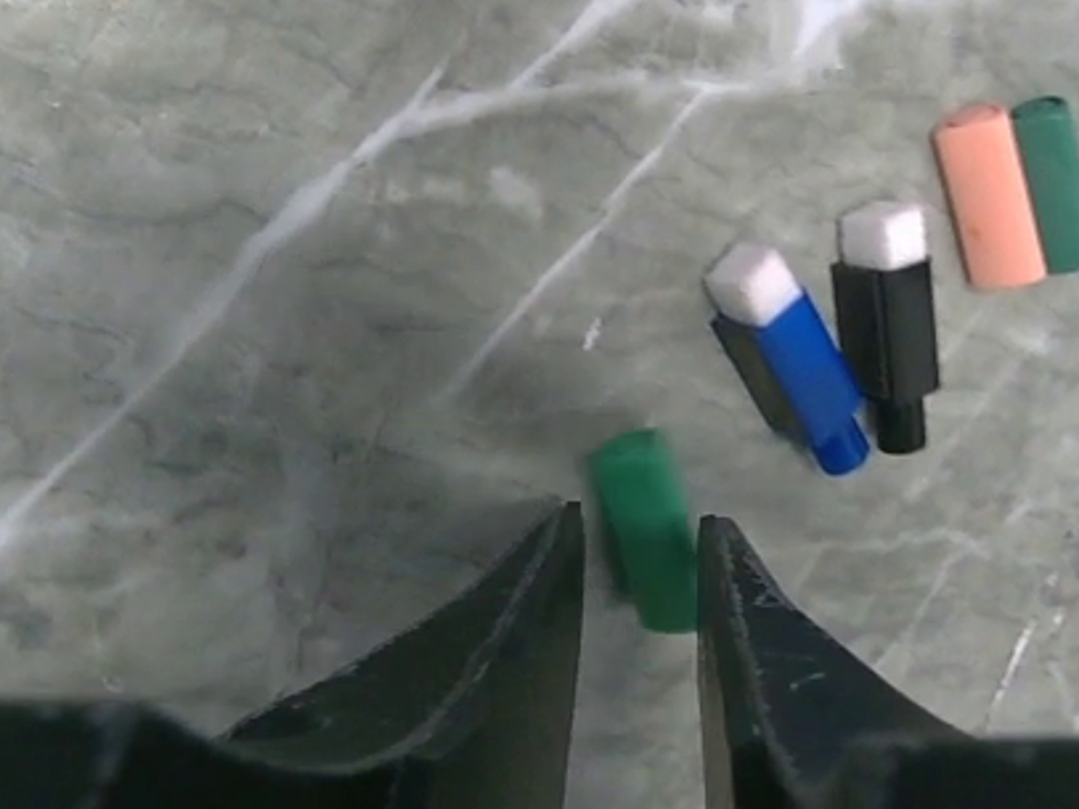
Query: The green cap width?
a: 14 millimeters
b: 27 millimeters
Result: a: 14 millimeters
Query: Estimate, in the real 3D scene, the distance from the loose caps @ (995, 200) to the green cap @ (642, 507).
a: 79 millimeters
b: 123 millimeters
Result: a: 79 millimeters
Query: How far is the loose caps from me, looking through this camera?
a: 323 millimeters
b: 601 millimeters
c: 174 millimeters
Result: c: 174 millimeters
